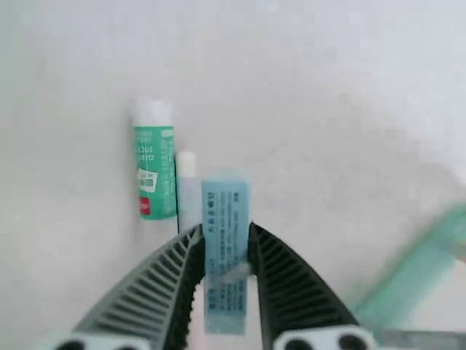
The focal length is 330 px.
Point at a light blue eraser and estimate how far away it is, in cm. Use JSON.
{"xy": [226, 195], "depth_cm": 11.7}
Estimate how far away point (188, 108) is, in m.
0.177
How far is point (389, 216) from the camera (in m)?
0.190
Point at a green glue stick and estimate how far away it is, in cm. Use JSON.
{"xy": [153, 123], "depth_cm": 16.2}
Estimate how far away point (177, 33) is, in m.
0.169
